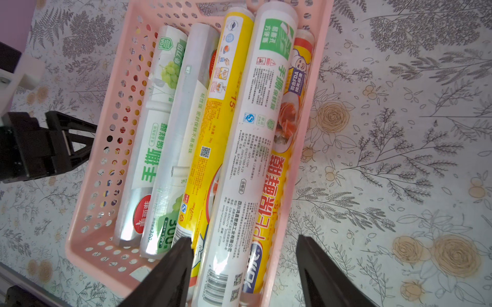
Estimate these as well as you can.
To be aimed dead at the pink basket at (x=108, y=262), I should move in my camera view down.
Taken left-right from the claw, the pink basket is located 6.6 inches to the left.
